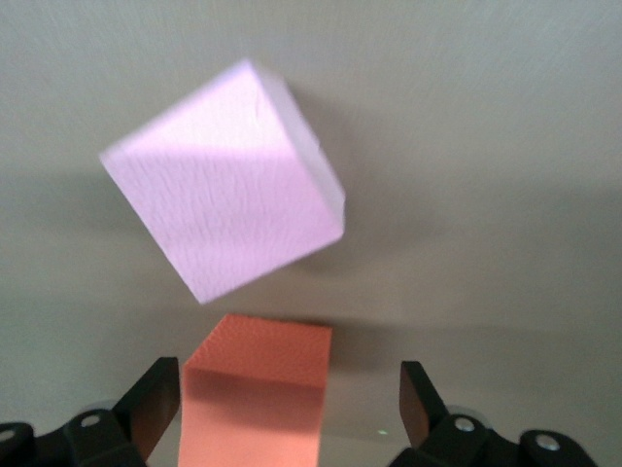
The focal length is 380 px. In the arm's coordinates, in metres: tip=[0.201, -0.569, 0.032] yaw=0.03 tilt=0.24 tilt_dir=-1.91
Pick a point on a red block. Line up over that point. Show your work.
Red block: pixel (259, 388)
Going straight down, the gripper lands at: (290, 380)
Gap right in the image: about -0.009 m
Gap up in the image: about 0.008 m, after correcting for the viewing angle (in raw pixels, the point is below the landing spot)
Image right, in the arm's axes = (cos(yaw), sin(yaw)) = (cos(0.03), sin(0.03)) = (1.000, 0.030)
Image up, in the arm's axes = (-sin(yaw), cos(yaw)) = (-0.030, 1.000)
Move = gap right * image right + gap up * image up = -0.009 * (1.000, 0.030) + 0.008 * (-0.030, 1.000) = (-0.009, 0.008) m
Goal = tip + move = (0.201, -0.569) + (-0.009, 0.008) = (0.192, -0.561) m
Distance to move = sqrt((-0.009)^2 + 0.008^2) = 0.012 m
Already lined up (within 0.02 m)? 0.012 < 0.02, so yes
